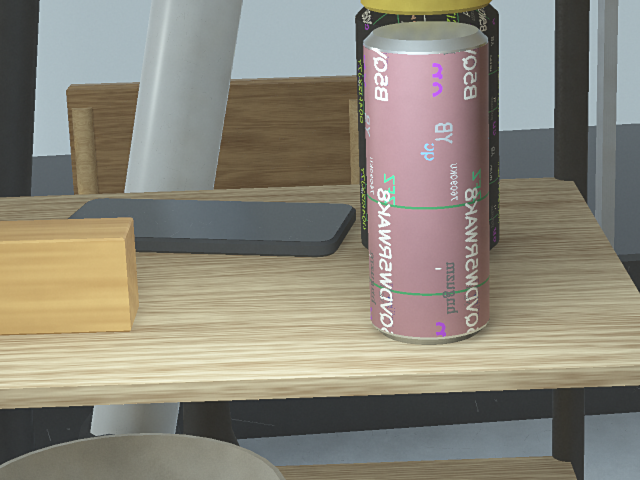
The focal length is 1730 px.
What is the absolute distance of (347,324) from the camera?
782 millimetres

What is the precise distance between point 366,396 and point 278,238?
0.696 metres

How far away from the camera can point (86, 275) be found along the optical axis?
77.4cm

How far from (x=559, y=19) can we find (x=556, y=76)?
3.3cm

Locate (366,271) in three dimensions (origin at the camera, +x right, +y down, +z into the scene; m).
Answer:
(0.023, 0.016, 0.854)

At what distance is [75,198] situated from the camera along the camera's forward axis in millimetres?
1001

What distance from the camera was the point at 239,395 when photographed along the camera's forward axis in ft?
2.375

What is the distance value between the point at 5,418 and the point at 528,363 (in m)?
0.722

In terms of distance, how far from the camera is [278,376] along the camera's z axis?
724mm

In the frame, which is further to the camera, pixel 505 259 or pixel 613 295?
pixel 505 259

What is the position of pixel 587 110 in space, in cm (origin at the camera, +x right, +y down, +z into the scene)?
(15.4, -7.4, 99.4)

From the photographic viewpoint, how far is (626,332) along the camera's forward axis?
0.760 meters

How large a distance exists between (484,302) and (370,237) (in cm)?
5.8

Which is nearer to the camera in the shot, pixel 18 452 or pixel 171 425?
pixel 171 425

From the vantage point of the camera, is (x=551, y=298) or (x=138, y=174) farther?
(x=138, y=174)

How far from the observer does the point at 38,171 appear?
209.18 inches

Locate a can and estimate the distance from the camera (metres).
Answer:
(428, 180), 0.728 metres

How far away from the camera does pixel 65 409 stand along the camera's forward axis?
154.0cm
